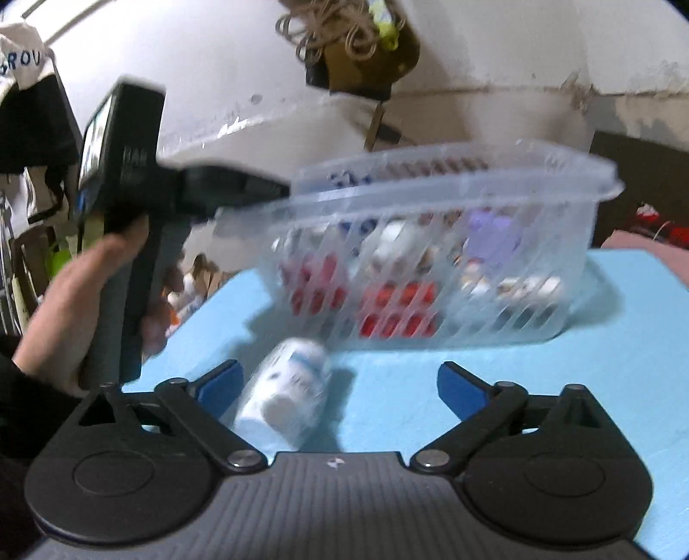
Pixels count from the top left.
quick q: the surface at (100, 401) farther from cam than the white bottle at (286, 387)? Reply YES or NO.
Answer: NO
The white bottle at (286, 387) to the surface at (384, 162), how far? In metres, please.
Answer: 0.256 metres
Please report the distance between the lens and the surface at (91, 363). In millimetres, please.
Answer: 144 millimetres
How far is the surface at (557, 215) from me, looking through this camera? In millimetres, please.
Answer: 146 millimetres
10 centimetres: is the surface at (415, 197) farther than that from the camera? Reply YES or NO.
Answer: YES
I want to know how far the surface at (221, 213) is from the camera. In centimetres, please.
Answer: 20.6 centimetres
